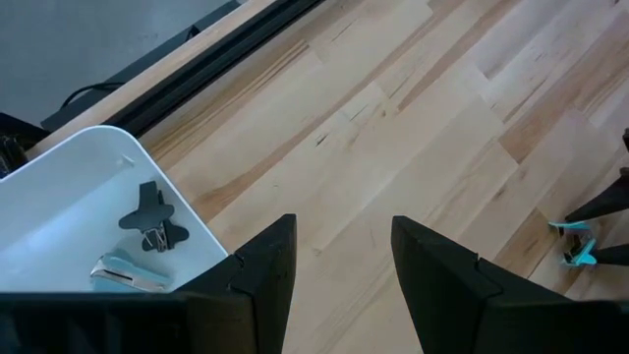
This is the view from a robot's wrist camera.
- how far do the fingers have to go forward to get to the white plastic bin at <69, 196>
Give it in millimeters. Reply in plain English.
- The approach-axis offset between the TCP and the white plastic bin at <69, 196> is 132 millimeters.
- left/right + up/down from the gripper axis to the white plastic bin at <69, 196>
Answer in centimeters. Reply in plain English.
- In the gripper's own frame, pointing the fingers straight at the white plastic bin at <69, 196> calls for a shift of 20.6 centimeters left and 4.1 centimeters down.
